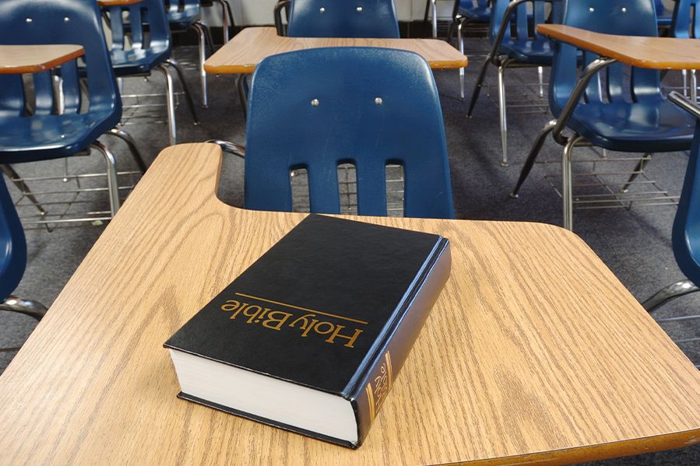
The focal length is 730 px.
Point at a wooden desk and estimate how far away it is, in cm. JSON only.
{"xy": [276, 43], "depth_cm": 172.8}
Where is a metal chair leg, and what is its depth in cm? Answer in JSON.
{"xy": [503, 112], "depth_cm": 226.6}
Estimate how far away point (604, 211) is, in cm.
200.6
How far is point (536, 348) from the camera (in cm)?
73.9
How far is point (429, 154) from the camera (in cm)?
109.4
